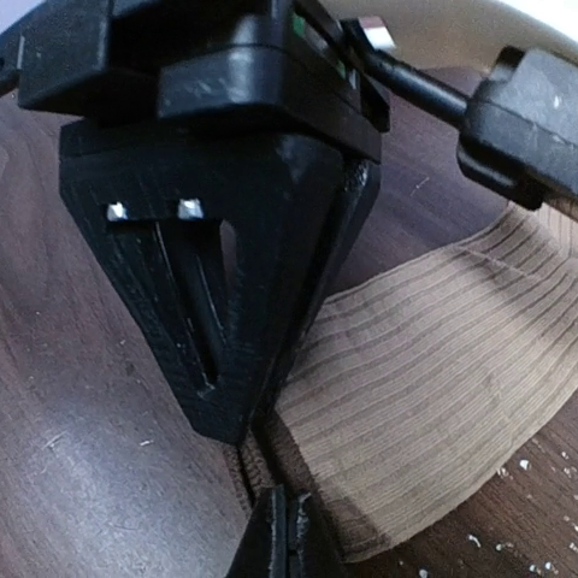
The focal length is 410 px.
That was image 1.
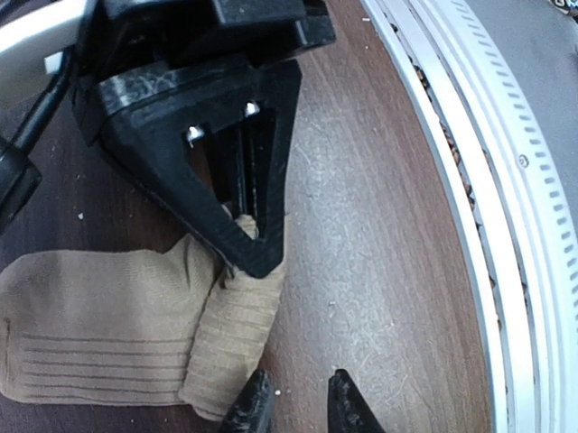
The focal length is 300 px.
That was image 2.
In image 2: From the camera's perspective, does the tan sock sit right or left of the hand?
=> left
